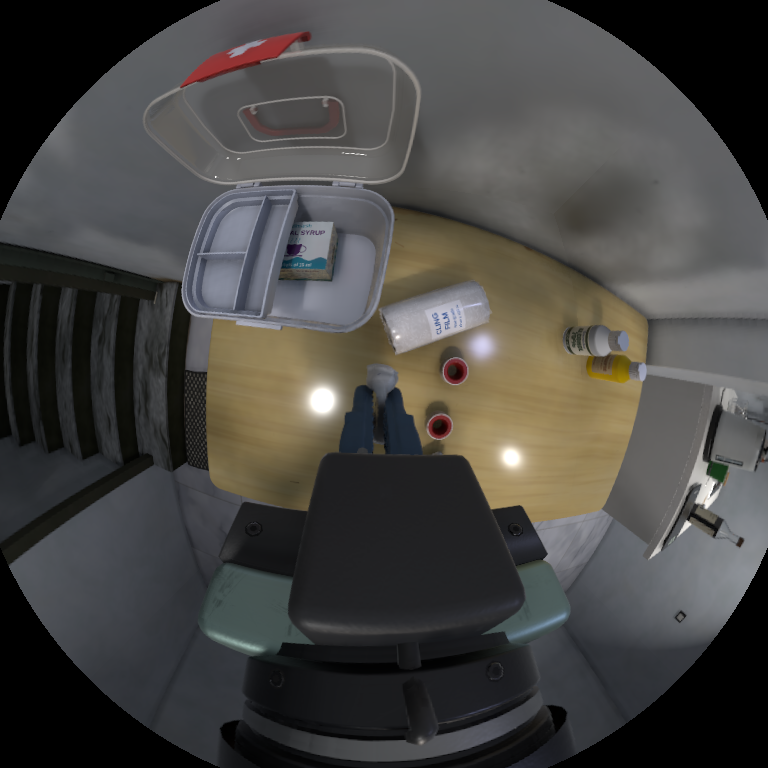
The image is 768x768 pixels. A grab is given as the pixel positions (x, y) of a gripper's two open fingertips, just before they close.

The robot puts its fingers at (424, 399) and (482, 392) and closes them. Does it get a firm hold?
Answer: No

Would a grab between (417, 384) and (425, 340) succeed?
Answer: No

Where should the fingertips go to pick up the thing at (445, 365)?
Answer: [[445, 391], [456, 349]]

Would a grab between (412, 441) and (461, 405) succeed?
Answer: Yes

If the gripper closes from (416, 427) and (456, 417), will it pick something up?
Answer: Yes

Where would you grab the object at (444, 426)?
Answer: [[421, 437], [452, 408]]

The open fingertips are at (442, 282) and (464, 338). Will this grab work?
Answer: Yes

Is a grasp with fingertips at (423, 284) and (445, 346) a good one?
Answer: Yes

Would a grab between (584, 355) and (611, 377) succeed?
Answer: No

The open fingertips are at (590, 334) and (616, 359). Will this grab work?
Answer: Yes

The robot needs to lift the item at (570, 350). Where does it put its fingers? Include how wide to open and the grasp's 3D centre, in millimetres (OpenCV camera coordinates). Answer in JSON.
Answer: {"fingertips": [[603, 321], [605, 361]], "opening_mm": 53, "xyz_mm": [286, -55, 234]}

